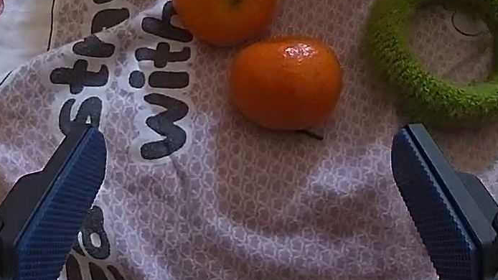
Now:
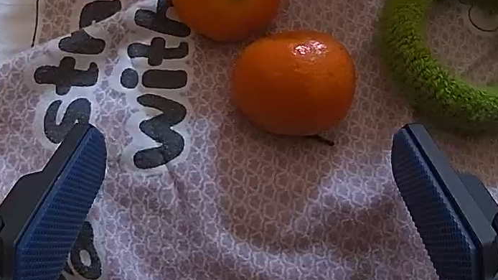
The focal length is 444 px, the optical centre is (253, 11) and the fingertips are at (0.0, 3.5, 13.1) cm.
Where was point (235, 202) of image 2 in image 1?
[231, 190]
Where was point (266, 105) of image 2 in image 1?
[259, 102]
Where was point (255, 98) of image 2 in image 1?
[249, 97]
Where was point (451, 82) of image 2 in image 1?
[430, 81]
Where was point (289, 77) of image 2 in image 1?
[279, 77]
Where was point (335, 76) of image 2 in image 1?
[322, 76]
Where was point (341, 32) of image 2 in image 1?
[330, 37]
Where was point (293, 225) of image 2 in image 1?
[284, 210]
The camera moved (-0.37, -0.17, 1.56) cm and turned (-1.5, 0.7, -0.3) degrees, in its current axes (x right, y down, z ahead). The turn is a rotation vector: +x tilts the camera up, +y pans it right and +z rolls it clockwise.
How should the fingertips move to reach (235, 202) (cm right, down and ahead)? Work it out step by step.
Match in image 1: (231, 190)
Lens distortion: too large to triangulate
Depth ≈ 12.3 cm
Right of the camera ≈ -0.5 cm
Down from the camera ≈ 5.7 cm
From the fingertips = (right, down, depth) - fingertips = (-0.5, 5.7, 12.3) - (0.0, 3.5, 13.1) = (-0.5, 2.2, -0.8) cm
Would the fingertips close on that exact spot? no
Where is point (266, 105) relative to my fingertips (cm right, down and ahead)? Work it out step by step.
Match in image 1: (259, 102)
Lens distortion: small
Without the rotation = (259, 102) rotated by (1.5, -0.7, 0.3) degrees = (253, 90)
Shift in y = 90 - 105 = -15 px
Pixels from centre = 90 - 11 = 79 px
Depth = (focal length × move down - pixels from centre × move ahead) / shift = (444 × (-0.17) - 79 × 1.56) / (-15) = (-75.48 - 123.24) / (-15) = -198.72 / (-15) = 13.2 cm
Right of the camera = (x - centre x) × depth / focal length = (266 - 253) × 13.2 / 444 = 0.4 cm
Down from the camera = (y - centre y) × depth / focal length = (105 - 11) × 13.2 / 444 = 2.8 cm
From the fingertips = (right, down, depth) - fingertips = (0.4, 2.8, 13.2) - (0.0, 3.5, 13.1) = (0.4, -0.7, 0.1) cm
Would the fingertips close on that exact spot? yes
